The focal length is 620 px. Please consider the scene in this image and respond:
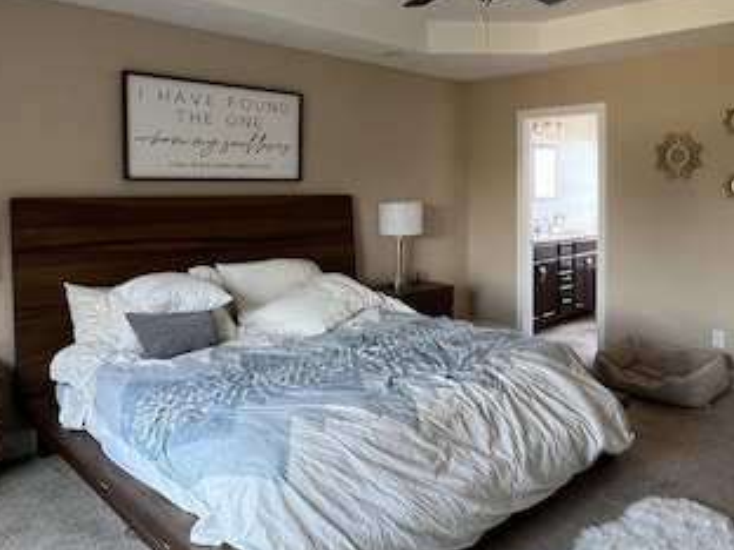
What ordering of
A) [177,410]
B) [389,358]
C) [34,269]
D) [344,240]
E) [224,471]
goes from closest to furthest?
[224,471] < [177,410] < [389,358] < [34,269] < [344,240]

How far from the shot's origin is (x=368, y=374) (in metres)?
2.73

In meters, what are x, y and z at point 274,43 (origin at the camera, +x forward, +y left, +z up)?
(4.33, 0.63, 1.66)

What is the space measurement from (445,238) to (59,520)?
3696 millimetres

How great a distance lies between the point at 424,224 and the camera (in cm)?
553

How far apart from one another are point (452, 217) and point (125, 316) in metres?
3.22

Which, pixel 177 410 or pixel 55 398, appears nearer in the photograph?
pixel 177 410

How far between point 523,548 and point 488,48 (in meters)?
3.41

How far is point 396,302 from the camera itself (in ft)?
13.7

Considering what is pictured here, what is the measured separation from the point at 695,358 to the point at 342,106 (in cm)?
321

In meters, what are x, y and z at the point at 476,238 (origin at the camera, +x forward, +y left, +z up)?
(5.89, -1.08, 0.38)

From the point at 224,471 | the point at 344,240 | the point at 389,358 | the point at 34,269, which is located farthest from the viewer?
the point at 344,240

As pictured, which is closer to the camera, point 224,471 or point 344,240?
point 224,471

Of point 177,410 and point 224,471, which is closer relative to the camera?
point 224,471

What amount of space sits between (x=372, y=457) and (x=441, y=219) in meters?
3.73

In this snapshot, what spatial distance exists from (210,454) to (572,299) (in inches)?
207

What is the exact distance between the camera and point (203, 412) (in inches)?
94.8

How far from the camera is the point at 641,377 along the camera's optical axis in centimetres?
433

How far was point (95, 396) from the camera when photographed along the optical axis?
2965mm

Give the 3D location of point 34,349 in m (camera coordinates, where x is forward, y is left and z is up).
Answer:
(3.61, 1.73, -0.35)

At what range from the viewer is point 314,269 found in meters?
4.37

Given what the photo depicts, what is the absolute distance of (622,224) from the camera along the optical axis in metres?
4.77

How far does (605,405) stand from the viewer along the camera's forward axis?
2.90 metres
